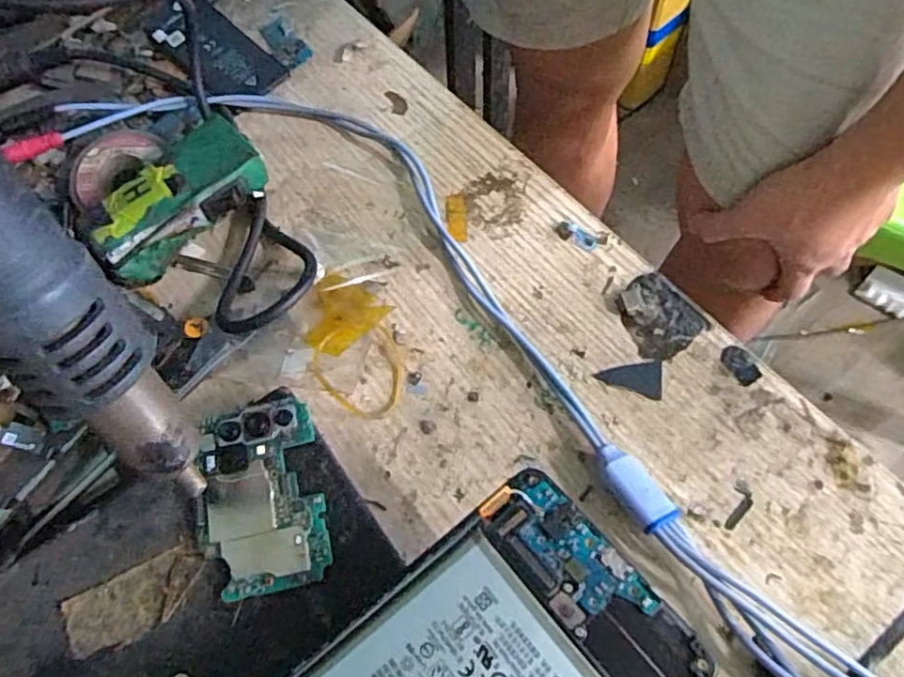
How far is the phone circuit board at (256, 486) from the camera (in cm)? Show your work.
Edges: (248, 406), (272, 594)
True span ≈ 6.7 cm
Span in pixels = √((272 − 248)² + (594 − 406)²) = 190 px
Focal length ≈ 640 px
Depth = focal length × true span ÷ span in pixels = 640 × 6.7 ÷ 190 = 22.6 cm
